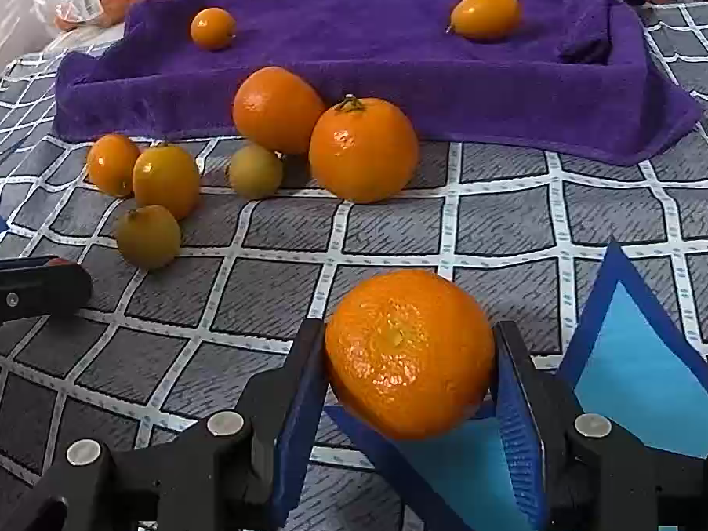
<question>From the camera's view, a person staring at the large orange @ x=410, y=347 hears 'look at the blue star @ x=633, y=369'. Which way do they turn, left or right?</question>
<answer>right</answer>
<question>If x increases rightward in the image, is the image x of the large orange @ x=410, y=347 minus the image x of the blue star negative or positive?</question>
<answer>negative</answer>
